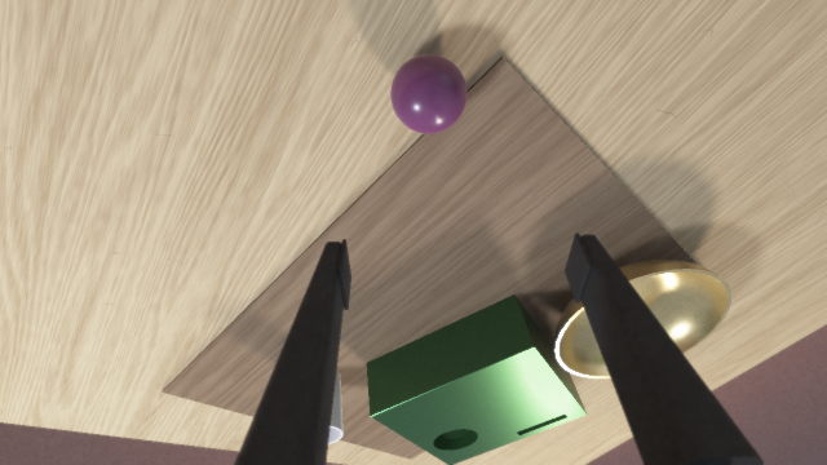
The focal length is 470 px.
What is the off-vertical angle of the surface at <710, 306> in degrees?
28°
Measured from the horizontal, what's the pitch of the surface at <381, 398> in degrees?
90°
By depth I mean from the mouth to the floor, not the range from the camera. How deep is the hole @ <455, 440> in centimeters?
1.1 cm
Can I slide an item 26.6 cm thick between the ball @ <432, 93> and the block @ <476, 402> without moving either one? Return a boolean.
False
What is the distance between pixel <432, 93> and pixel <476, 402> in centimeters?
27.7 cm
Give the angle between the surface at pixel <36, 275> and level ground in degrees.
0°
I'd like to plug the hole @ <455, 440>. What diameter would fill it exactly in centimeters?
4.3 cm
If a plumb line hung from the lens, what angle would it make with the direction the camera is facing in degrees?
42°
